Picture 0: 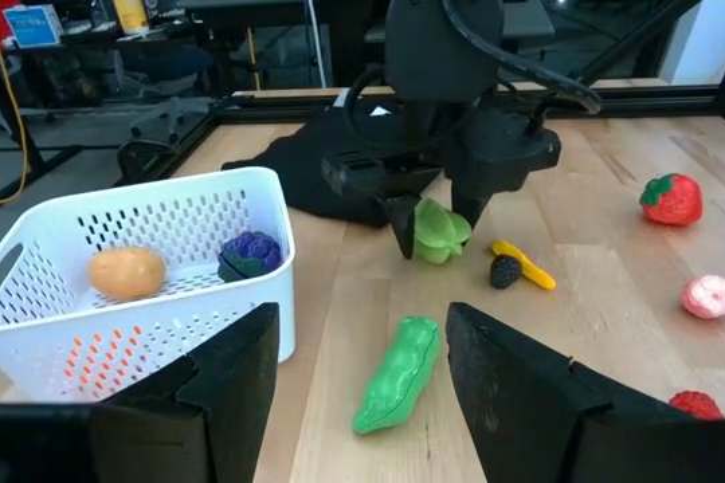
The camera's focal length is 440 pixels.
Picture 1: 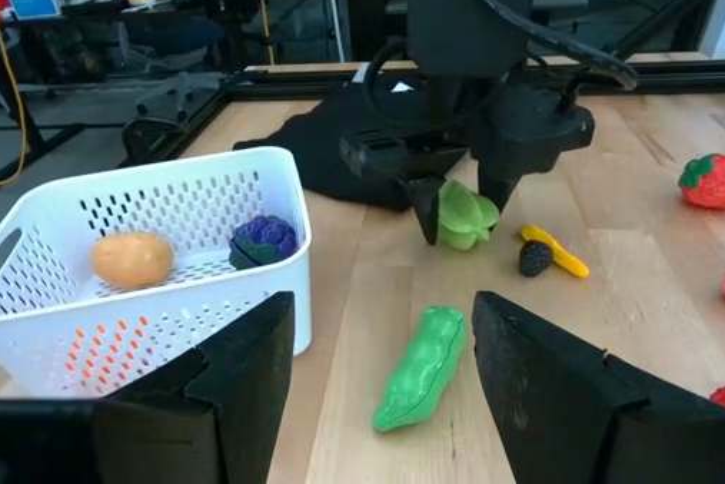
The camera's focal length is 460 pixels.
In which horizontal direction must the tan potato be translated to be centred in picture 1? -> right
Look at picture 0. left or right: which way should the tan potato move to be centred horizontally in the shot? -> right
